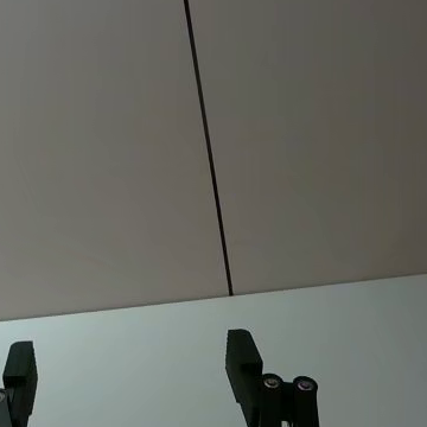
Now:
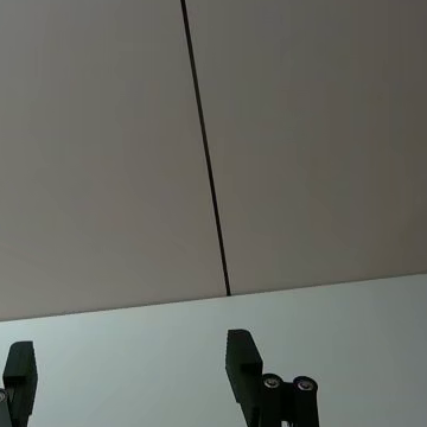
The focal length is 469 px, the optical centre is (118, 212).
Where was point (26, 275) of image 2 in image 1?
[27, 275]
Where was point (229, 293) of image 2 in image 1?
[231, 293]
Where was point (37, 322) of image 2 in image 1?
[38, 321]
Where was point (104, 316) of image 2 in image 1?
[106, 315]
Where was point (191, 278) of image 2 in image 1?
[192, 277]
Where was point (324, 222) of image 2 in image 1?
[326, 222]
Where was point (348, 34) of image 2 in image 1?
[350, 34]
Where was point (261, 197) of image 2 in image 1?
[263, 196]
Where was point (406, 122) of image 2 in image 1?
[408, 122]
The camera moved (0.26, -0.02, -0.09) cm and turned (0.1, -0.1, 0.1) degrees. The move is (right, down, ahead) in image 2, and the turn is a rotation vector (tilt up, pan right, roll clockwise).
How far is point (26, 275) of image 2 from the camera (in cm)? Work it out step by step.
Same point in image 1: (27, 275)
Lens distortion: small
With the camera's turn undone = (27, 275) rotated by (-0.1, 0.1, -0.1) degrees = (28, 276)
Disparity in x = 28 - 26 = 2 px, too small to triangulate
Estimated depth ≈ 59.9 cm
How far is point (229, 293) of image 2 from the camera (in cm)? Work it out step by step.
Same point in image 1: (231, 293)
Lens distortion: small
With the camera's turn undone = (231, 293) rotated by (-0.1, 0.1, -0.1) degrees = (232, 294)
Disparity in x = 232 - 229 = 3 px, too small to triangulate
Estimated depth ≈ 56.9 cm
